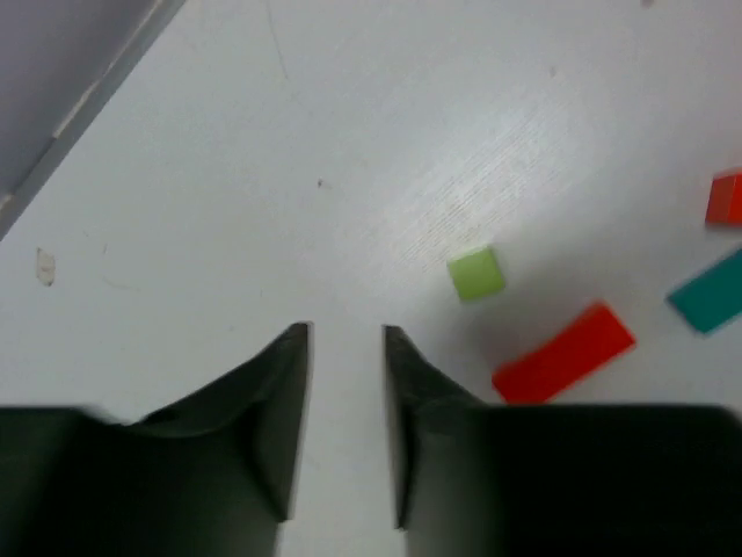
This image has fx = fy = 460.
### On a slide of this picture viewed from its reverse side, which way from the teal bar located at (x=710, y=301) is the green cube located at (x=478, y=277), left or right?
right

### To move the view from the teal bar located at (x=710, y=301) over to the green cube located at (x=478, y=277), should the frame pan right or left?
left

